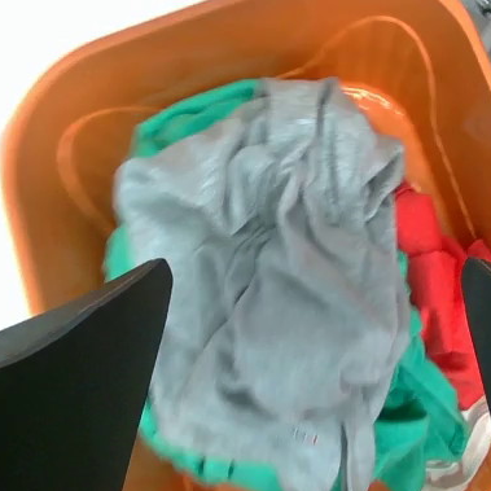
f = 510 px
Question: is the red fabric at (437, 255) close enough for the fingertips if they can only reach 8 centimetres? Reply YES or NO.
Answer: NO

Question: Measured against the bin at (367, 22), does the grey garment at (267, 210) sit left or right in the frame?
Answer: left

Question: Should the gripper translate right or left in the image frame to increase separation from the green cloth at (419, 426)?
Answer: left

